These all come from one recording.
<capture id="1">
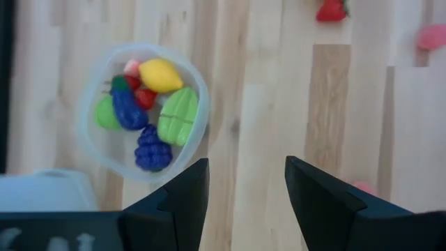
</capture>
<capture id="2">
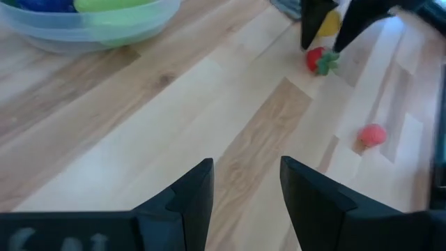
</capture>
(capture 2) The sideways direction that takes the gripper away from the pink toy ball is left.
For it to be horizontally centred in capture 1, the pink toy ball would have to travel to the left.
